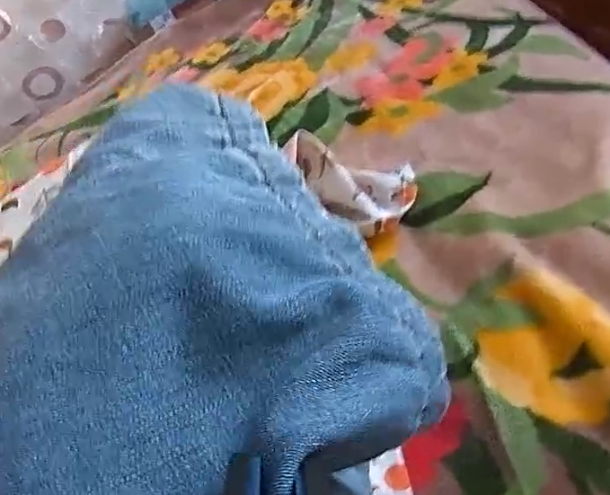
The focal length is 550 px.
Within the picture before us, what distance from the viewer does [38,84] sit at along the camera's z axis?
187.8 cm

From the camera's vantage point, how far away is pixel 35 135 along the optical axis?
1297 millimetres

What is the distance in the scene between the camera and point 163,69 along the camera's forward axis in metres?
1.195

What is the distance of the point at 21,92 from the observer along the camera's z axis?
6.168 ft

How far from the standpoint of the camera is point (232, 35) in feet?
3.827
